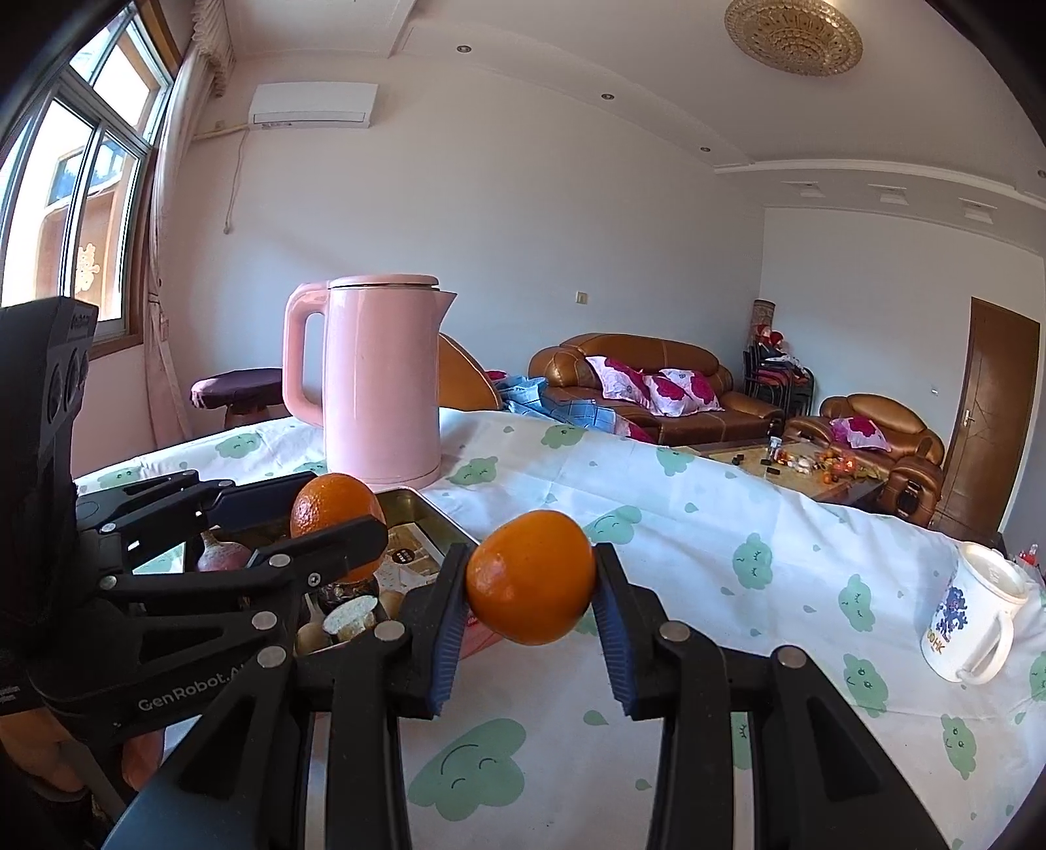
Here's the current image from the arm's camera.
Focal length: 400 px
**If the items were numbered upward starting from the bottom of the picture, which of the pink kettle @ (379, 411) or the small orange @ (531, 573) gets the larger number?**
The pink kettle.

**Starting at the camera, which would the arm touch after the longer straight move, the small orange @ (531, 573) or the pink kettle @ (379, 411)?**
The pink kettle.

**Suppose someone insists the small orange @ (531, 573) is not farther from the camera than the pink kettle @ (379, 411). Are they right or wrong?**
Right.

